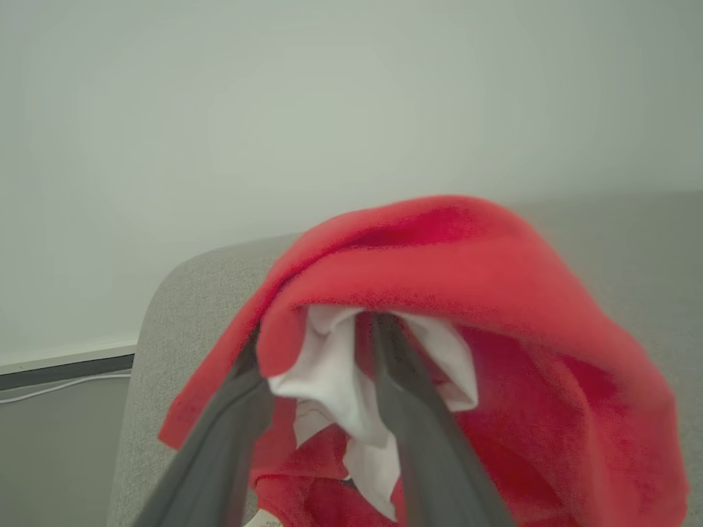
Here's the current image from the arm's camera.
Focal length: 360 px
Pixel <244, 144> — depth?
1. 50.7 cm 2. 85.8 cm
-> 1.
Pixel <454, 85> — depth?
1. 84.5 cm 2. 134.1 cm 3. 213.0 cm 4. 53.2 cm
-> 4.
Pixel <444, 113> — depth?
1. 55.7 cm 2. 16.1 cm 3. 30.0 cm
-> 1.
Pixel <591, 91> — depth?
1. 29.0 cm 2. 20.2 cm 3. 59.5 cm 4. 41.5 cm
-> 3.
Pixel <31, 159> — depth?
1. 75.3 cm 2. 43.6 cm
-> 2.
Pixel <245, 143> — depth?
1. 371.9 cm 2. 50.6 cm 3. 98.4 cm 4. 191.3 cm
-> 2.
